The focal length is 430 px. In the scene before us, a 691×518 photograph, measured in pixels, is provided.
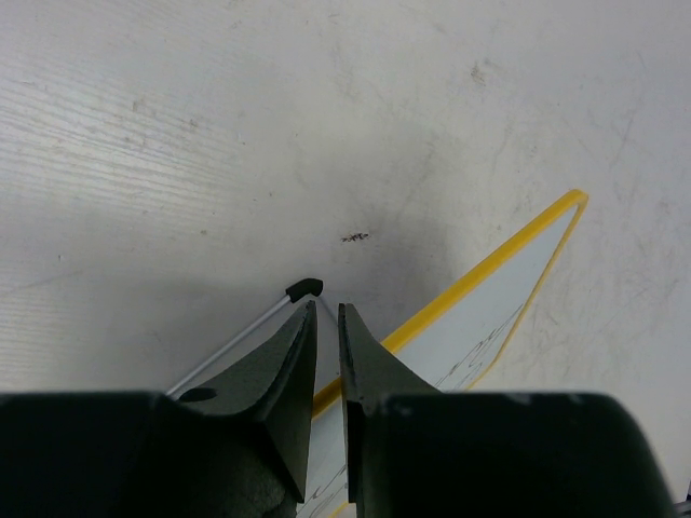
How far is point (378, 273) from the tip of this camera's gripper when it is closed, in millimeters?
175

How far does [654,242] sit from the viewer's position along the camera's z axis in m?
0.520

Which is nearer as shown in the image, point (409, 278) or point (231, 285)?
point (231, 285)

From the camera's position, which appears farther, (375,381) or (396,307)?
(396,307)

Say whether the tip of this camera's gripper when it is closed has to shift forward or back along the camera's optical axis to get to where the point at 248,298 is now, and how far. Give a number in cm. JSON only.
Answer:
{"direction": "forward", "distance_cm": 12.5}

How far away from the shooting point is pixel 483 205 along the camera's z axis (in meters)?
0.367

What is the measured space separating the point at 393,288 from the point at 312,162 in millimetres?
115

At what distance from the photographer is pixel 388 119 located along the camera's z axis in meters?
0.308

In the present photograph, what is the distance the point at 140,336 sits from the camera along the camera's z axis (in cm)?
24.6

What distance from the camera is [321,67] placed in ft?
0.911

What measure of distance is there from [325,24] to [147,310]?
8.35 inches

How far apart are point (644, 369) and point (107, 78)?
65.8 cm

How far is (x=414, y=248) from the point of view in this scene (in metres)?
0.335

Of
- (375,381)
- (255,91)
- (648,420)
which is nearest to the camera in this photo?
(375,381)

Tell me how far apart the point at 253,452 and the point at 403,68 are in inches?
12.26

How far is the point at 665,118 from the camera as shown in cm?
49.2

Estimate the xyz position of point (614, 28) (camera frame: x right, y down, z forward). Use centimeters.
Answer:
(27.4, -23.7, 42.3)

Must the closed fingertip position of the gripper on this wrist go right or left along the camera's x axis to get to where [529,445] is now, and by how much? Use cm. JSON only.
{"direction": "right", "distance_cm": 1.9}

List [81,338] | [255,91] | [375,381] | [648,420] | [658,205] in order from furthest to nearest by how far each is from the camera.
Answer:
[648,420] → [658,205] → [255,91] → [81,338] → [375,381]

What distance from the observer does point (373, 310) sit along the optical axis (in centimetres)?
32.3

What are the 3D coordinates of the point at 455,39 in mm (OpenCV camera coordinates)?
(87, -175, 328)

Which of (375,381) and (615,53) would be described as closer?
(375,381)

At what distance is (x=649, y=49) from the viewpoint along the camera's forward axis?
0.457 m

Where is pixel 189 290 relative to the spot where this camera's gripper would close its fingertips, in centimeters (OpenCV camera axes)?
(-8.8, -0.1, 10.6)

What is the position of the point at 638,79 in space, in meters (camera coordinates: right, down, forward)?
(0.321, -0.201, 0.456)

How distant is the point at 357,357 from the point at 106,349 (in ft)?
0.655
